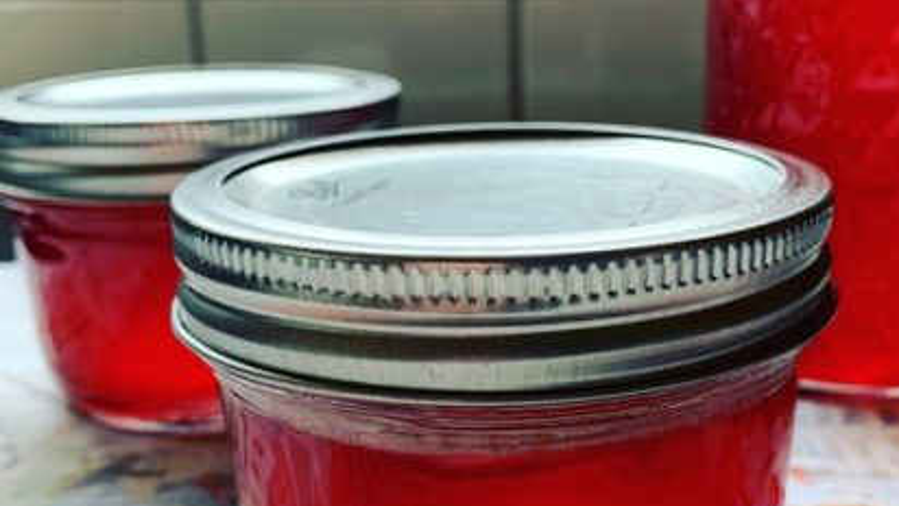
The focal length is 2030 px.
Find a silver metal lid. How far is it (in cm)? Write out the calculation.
Pixel: (500, 256)
Endpoints: (180, 262), (821, 249)
Size in the image = sqrt((821 - 180)^2 + (262 - 249)^2) = 641 px
Real size ≈ 8.5 cm
Depth = focal length * real size / size in the image = 2030 * 8.5 / 641 = 26.9 cm
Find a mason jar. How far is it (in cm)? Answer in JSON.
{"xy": [507, 413], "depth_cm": 26.1}
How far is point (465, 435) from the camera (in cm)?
26.5
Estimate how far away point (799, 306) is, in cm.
28.2
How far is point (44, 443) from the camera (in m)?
0.383
